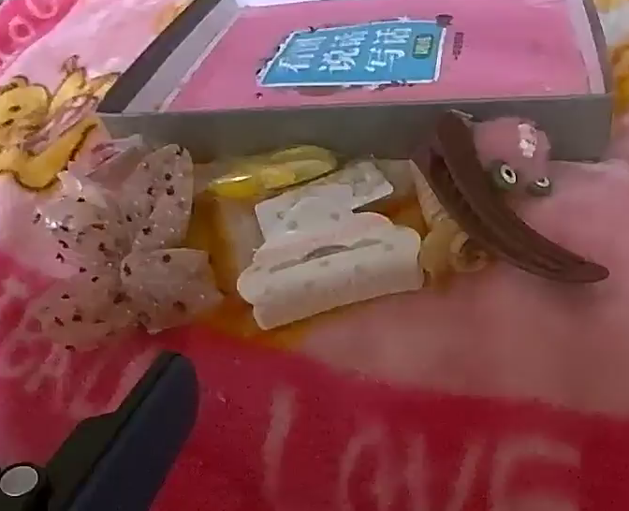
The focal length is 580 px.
For this photo, is pixel x=404, y=51 or pixel x=455, y=360 closer to the camera?
Answer:
pixel x=455, y=360
How far does pixel x=171, y=489 lie from the point of view of this shot?
Answer:
8.5 in
Does pixel x=436, y=310 fall at a range of less than 13 in from the camera? (Y/N)
Answer:
Y
How far off is pixel x=593, y=284 from whoever took this picture?
Answer:
8.5 in
Compute the depth of pixel x=392, y=417 in camera coordinates.
Answer:
8.2 in
